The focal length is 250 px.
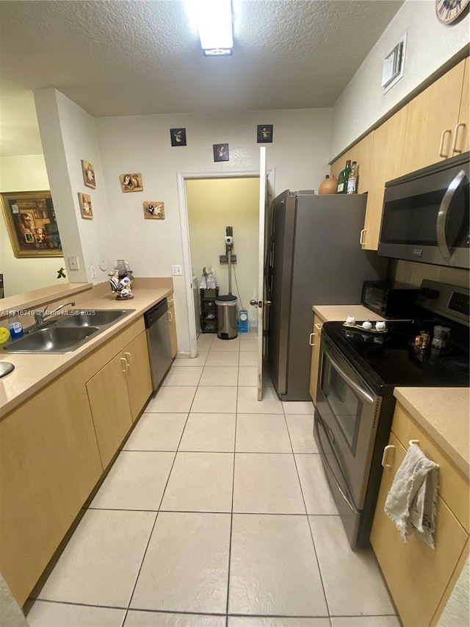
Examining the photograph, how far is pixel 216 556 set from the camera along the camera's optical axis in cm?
114

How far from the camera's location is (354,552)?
115 centimetres

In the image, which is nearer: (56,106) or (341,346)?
(341,346)

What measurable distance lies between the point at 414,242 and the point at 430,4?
101 cm

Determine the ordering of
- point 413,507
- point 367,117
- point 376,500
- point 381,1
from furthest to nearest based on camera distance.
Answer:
1. point 367,117
2. point 381,1
3. point 376,500
4. point 413,507

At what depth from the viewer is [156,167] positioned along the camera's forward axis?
2512mm

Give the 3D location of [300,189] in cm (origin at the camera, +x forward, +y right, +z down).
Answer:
(250, 67, -126)

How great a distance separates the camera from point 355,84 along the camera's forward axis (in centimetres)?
180

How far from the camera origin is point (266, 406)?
2.16 meters

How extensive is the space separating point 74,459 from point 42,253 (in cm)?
351

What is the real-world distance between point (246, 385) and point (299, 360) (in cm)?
67

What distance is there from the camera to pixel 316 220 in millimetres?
1769

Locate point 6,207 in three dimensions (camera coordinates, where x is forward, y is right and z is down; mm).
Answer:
(3443, -3184, -1477)

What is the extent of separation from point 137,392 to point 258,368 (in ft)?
3.27

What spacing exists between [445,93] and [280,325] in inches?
58.7

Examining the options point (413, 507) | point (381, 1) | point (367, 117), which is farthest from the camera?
point (367, 117)

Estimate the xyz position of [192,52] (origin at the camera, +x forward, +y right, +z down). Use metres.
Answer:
(1.58, -0.28, -1.67)

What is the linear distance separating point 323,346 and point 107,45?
7.45 ft

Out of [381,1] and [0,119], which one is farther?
[0,119]

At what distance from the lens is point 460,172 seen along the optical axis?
2.74 feet

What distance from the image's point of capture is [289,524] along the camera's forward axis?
1263mm

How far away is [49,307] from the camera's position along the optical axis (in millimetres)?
1789

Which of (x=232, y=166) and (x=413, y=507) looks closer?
(x=413, y=507)
